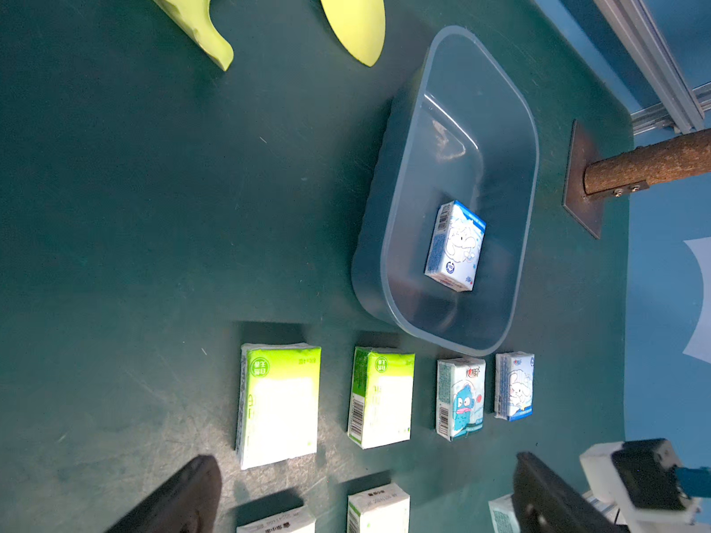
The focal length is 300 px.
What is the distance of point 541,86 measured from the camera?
429 millimetres

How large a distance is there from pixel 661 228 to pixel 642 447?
2.030 ft

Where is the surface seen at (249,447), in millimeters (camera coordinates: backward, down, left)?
(-186, 107, 66)

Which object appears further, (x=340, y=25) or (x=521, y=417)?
(x=521, y=417)

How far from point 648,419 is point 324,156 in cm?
76.4

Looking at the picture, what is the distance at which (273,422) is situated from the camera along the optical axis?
0.19 meters

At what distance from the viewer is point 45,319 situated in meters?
0.16

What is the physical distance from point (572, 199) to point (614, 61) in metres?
0.24

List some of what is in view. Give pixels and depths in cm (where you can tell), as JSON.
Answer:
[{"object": "mat", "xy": [84, 231], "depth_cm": 17.2}, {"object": "storage box", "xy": [400, 221]}, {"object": "green-and-white packets", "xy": [277, 405], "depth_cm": 19.5}]

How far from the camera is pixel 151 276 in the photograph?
0.19m

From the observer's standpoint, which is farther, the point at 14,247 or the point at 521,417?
the point at 521,417

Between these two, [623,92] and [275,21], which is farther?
[623,92]

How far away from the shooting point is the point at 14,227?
15.9cm

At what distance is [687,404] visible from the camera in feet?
1.69

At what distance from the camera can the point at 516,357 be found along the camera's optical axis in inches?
13.62

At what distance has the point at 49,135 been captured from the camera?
0.549ft

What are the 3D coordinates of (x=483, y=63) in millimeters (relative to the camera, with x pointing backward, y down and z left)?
(-259, -161, -110)

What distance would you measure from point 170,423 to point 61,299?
0.09m
